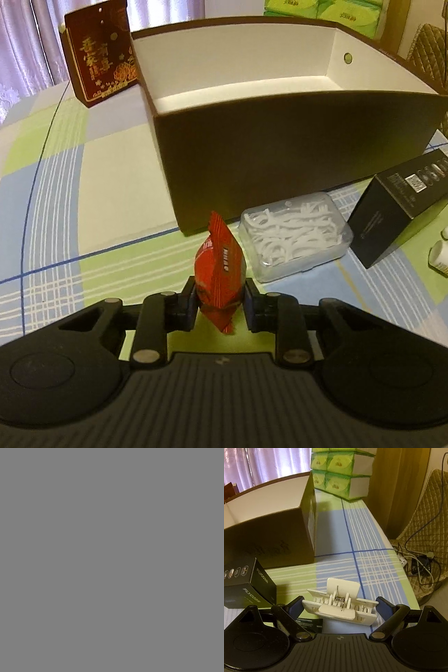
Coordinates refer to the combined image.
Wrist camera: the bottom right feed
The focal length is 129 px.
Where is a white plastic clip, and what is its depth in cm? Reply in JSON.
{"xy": [340, 603], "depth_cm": 12.4}
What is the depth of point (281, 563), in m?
0.231
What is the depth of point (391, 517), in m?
0.738
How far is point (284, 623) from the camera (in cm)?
6.7
